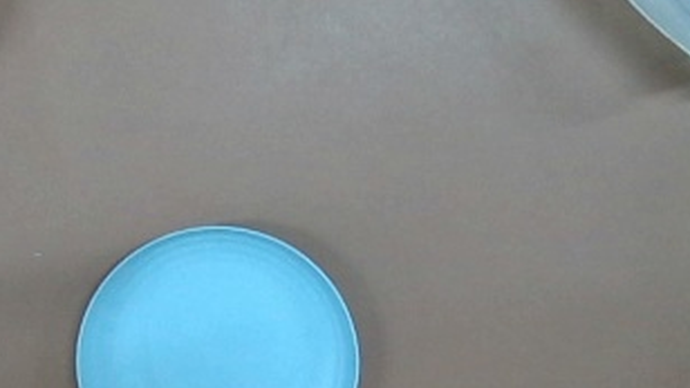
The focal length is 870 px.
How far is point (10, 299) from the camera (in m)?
0.632
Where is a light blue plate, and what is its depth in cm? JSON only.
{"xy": [216, 359], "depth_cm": 63.3}
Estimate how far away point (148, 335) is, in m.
0.631
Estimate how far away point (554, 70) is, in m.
0.590
